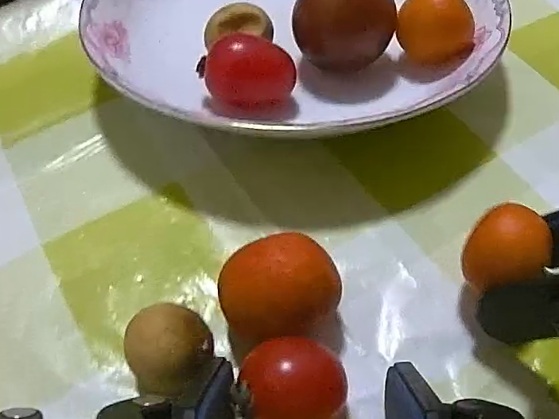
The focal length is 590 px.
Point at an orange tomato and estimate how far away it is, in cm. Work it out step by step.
Location: (280, 285)
Endpoints: (222, 311), (336, 267)
Size in the image = sqrt((336 - 222)^2 + (311 - 267)^2) = 122 px
Physical size: about 3.4 cm
Distance = focal length * physical size / size in the image = 590 * 3.4 / 122 = 16.4 cm
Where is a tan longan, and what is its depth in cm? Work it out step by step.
Location: (238, 23)
Endpoints: (204, 28), (268, 18)
Size in the image = sqrt((268 - 204)^2 + (28 - 18)^2) = 65 px
Physical size: about 2.6 cm
Distance = focal length * physical size / size in the image = 590 * 2.6 / 65 = 23.6 cm
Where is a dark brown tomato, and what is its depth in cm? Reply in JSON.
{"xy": [343, 21], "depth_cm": 21.6}
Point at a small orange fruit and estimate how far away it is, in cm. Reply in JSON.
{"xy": [506, 246], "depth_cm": 16.2}
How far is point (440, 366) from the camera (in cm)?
17.4
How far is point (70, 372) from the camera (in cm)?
16.7
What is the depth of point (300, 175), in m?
0.22
